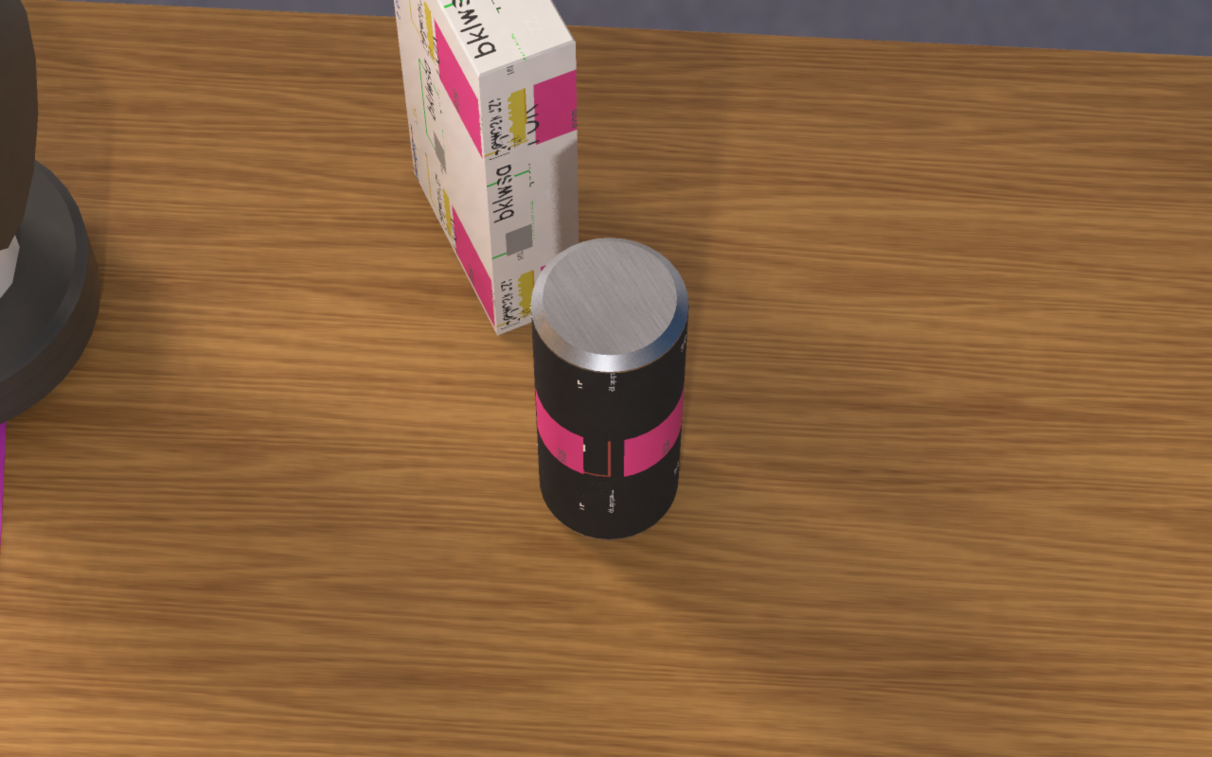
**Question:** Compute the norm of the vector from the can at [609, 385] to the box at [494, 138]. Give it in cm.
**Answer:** 10.2

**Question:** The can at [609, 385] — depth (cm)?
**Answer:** 81.0

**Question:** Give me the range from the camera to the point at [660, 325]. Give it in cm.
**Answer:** 80.6

